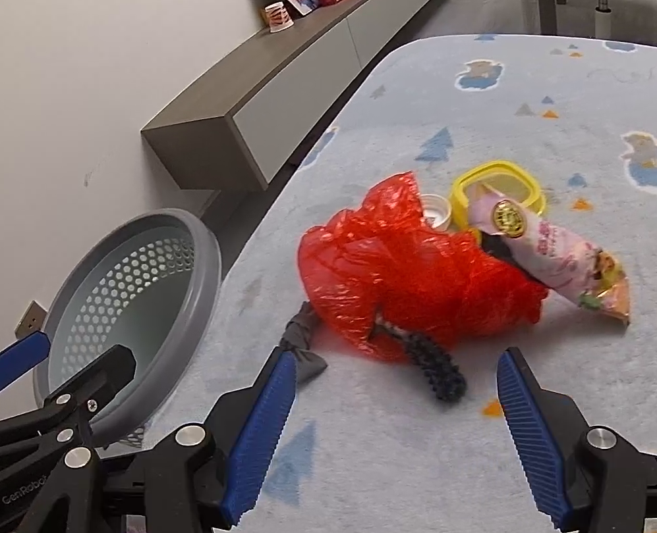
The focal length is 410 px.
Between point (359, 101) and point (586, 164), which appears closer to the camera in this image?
point (586, 164)

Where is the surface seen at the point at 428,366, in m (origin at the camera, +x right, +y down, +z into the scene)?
(0.055, 0.056, 0.218)

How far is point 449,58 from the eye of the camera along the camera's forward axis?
1.569ft

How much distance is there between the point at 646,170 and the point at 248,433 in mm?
356

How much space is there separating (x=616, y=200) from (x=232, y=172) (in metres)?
0.771

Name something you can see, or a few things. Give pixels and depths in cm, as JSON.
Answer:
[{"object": "red bag", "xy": [408, 276], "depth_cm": 23.3}]

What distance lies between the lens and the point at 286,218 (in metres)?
0.369

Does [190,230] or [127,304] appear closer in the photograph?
[190,230]

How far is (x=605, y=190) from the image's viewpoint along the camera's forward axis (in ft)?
0.864

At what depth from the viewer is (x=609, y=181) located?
267mm

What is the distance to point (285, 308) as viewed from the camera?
0.303 m

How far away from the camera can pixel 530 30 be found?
4.819ft

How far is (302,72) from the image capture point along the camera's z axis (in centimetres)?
89.9

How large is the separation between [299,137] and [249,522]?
0.866m

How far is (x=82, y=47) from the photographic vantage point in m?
0.695

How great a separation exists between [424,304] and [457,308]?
2.0 cm

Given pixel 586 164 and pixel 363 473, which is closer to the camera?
pixel 363 473

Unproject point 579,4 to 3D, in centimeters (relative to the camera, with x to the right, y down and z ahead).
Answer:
(132.4, -148.8, 158.0)
